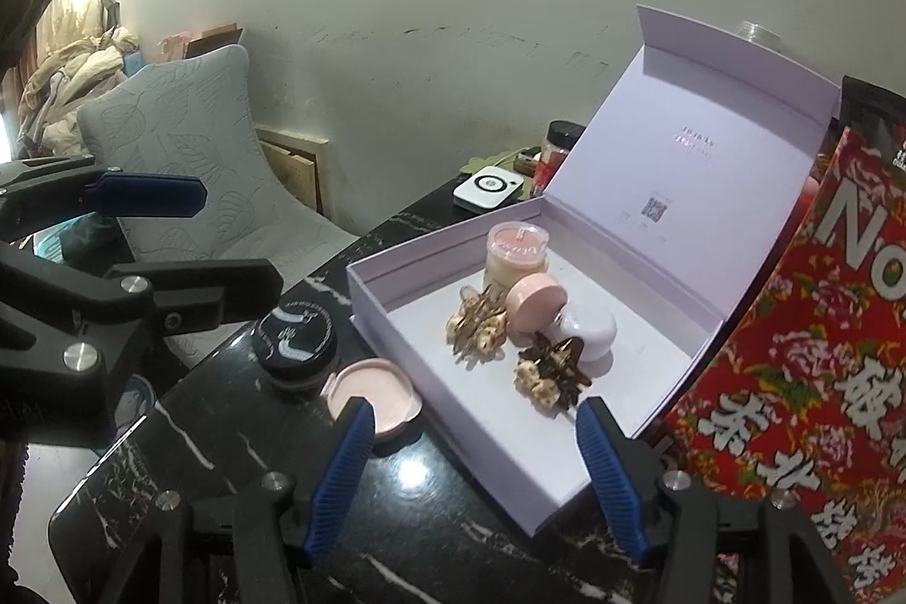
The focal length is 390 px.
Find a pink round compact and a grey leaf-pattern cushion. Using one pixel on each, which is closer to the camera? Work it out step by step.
Pink round compact: at (535, 300), depth ~ 29.6 cm
Grey leaf-pattern cushion: at (177, 117), depth ~ 56.6 cm
Comparison: 29.6 < 56.6
Closer: pink round compact
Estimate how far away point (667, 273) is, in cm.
31.2
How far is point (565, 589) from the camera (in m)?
0.182
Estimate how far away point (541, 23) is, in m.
0.456
